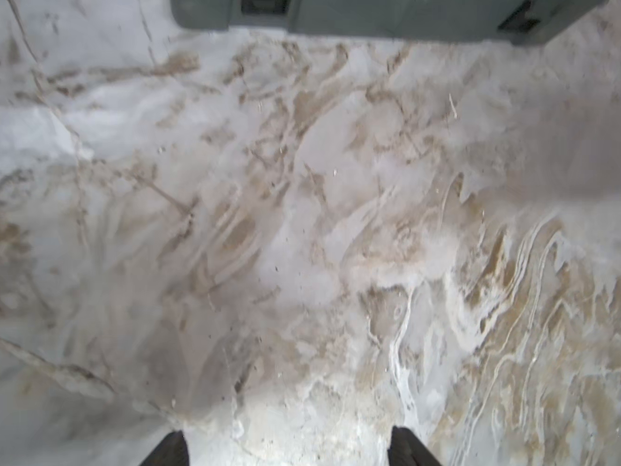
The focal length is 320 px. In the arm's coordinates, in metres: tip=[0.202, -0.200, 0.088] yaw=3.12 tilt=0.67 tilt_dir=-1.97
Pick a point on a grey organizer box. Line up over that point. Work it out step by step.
Grey organizer box: at (520, 9)
Where the gripper would land: (250, 388)
Offset right in the picture ≈ 0.168 m
Offset up in the picture ≈ 0.225 m
Picture right, in the arm's axes = (cos(yaw), sin(yaw)) = (cos(3.12), sin(3.12)) = (-1.000, 0.022)
Picture up, in the arm's axes = (-sin(yaw), cos(yaw)) = (-0.022, -1.000)
Move = offset right * picture right + offset up * picture up = 0.168 * (-1.000, 0.022) + 0.225 * (-0.022, -1.000) = (-0.173, -0.221) m
Target = tip + move = (0.202, -0.200) + (-0.173, -0.221) = (0.029, -0.421) m
Distance to move = sqrt((-0.173)^2 + (-0.221)^2) = 0.281 m
Lined up to begin with (within 0.02 m)? 0.281 >= 0.02, so no
